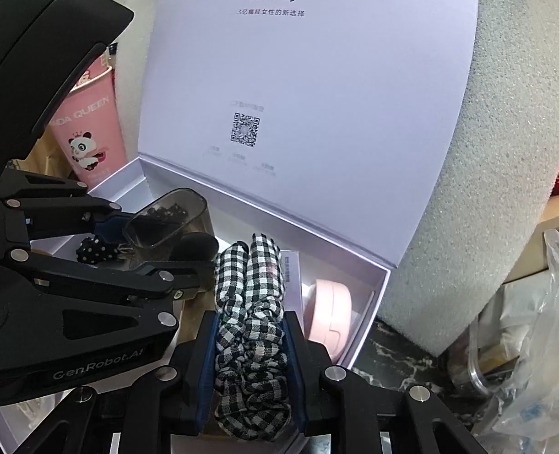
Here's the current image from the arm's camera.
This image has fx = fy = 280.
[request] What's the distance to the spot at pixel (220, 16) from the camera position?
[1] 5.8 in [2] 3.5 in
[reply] 1
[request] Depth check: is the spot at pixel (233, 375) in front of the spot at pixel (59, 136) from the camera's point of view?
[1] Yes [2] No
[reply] 1
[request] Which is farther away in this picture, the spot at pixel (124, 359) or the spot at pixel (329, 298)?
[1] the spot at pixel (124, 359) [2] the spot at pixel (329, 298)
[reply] 2
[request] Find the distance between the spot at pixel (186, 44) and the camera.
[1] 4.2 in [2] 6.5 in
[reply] 2
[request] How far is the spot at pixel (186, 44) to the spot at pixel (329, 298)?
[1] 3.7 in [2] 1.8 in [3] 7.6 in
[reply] 3
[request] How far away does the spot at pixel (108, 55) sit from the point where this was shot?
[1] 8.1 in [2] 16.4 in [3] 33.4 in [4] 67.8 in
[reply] 1
